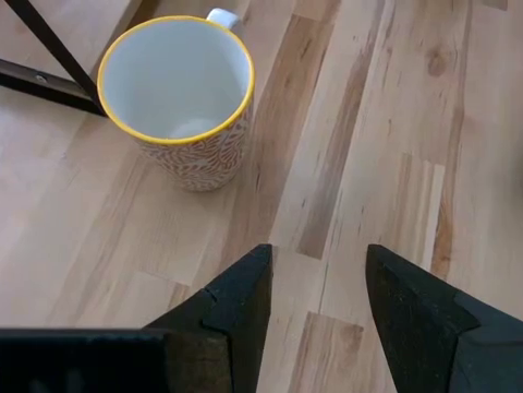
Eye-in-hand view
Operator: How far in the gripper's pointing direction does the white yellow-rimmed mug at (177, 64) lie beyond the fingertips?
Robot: About 15.4 centimeters along the axis.
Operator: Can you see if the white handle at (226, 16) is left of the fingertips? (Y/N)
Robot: Y
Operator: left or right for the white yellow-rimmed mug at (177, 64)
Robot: I'd say left.
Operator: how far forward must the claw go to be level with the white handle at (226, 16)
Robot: 15.4 centimeters or so.
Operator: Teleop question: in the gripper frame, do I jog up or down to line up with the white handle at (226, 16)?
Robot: In the tool frame, pointing straight at the white handle at (226, 16) requires the gripper to move up.
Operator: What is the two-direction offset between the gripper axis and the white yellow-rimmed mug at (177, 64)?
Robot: You'd move 8.8 centimeters to the left and 6.0 centimeters up.
